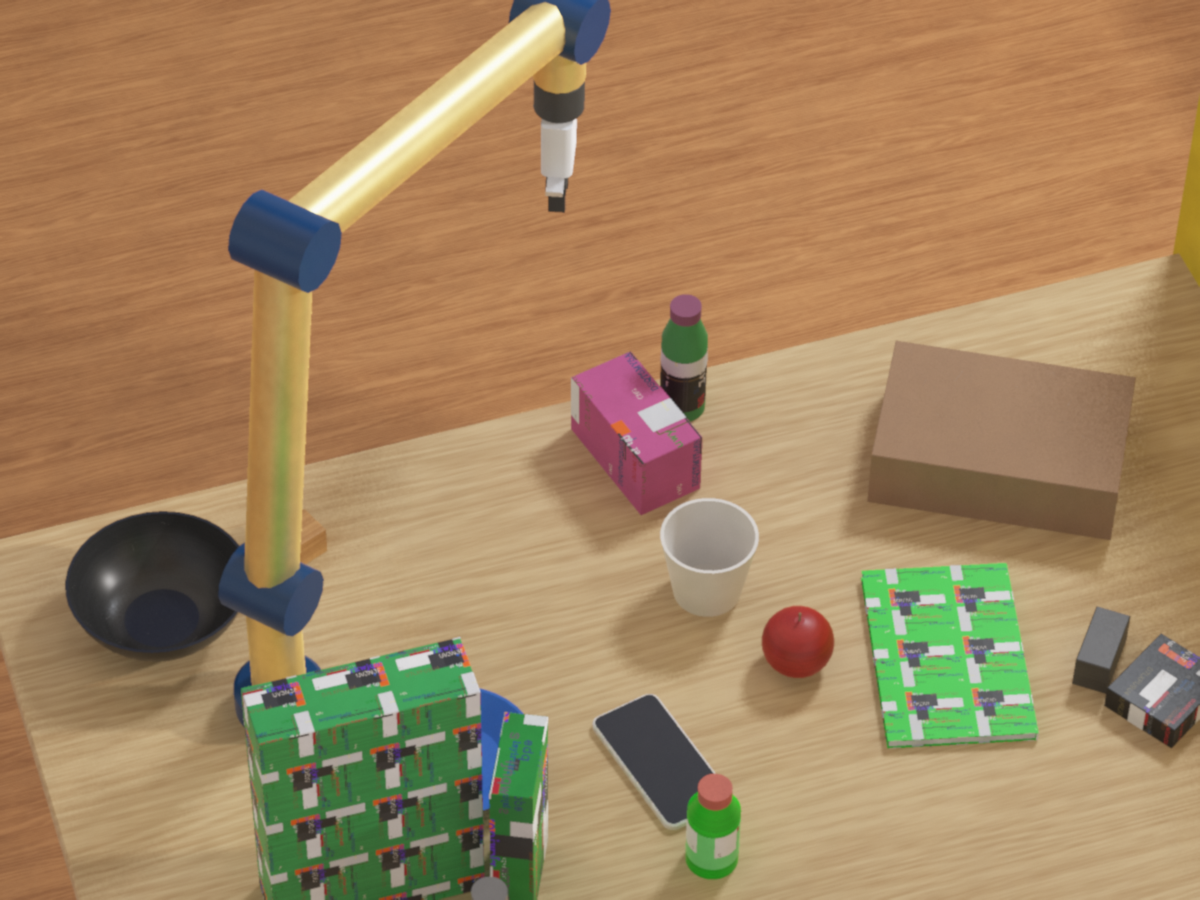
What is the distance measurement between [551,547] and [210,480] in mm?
960

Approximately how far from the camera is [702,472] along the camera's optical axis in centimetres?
379.6

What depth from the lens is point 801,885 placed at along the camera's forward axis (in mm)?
3477

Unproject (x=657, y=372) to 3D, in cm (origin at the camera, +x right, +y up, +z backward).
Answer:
(6.9, 9.3, -472.0)

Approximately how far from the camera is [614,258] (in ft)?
15.90

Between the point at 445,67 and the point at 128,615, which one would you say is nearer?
the point at 128,615

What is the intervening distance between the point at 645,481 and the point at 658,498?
37 mm

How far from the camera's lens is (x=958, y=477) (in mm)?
3721

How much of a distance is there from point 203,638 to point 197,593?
4.34 inches

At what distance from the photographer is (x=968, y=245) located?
4.87m

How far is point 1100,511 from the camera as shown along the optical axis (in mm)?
3716

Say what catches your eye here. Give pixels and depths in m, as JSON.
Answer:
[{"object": "cup", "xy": [708, 554], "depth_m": 3.708}, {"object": "phone", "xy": [654, 756], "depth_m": 3.559}]

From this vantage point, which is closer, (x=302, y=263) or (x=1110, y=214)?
(x=302, y=263)

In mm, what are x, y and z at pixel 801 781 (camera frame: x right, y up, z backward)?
(181, -298, -3552)

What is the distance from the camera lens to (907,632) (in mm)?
3653

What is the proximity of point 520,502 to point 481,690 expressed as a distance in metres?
0.25

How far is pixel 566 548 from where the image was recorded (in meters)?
3.73
